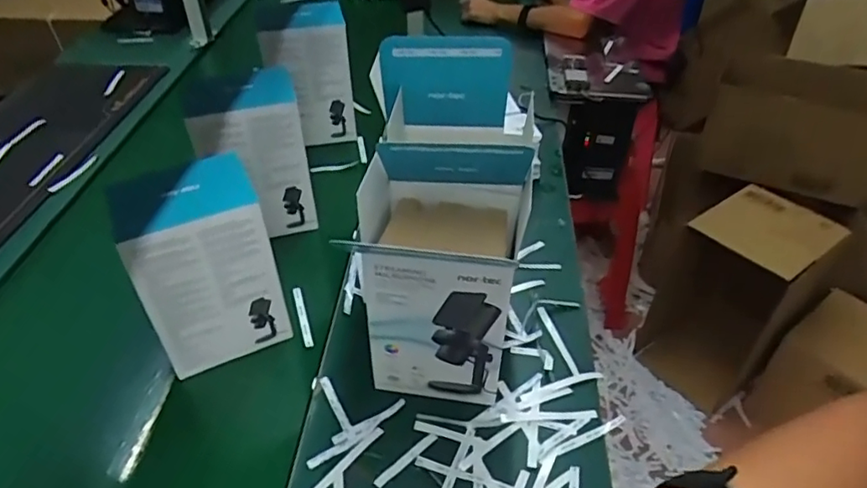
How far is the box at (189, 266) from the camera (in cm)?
69.7
